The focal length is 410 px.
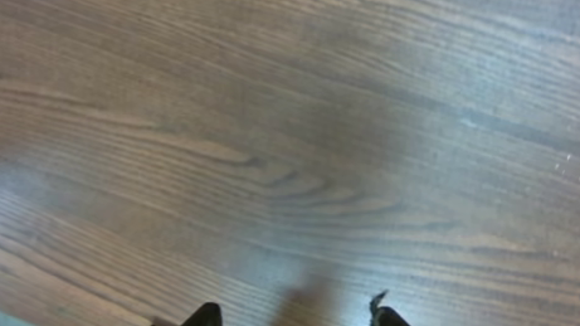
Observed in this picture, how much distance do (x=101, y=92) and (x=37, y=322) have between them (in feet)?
0.901

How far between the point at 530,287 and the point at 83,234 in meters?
0.426

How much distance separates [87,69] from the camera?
0.390 meters

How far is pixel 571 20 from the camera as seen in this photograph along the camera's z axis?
298 mm

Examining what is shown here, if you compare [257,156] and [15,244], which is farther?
[15,244]

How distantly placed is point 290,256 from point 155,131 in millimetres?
170

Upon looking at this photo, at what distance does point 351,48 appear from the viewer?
1.101ft

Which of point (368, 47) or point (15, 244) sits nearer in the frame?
point (368, 47)

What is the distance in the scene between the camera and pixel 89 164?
40.6 cm

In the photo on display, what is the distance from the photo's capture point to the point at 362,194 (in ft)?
1.155

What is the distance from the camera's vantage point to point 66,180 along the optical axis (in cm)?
41.5

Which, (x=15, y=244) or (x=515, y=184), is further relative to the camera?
(x=15, y=244)

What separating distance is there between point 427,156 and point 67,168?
0.345 meters

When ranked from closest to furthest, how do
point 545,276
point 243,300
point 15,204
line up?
point 545,276 < point 243,300 < point 15,204

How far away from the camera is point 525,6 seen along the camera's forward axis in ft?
0.996

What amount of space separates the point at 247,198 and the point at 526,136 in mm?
239

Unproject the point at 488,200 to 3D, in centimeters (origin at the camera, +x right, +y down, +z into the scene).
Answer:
(16.4, 3.1, 33.0)

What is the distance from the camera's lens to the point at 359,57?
335mm

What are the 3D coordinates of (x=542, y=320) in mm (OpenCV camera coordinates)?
(216, 134, 335)

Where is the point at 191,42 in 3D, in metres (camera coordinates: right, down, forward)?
(-0.085, -0.105, 0.364)

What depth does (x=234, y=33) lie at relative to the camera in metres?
0.355

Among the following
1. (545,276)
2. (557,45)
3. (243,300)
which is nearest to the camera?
(557,45)

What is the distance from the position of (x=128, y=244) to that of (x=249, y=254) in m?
0.127
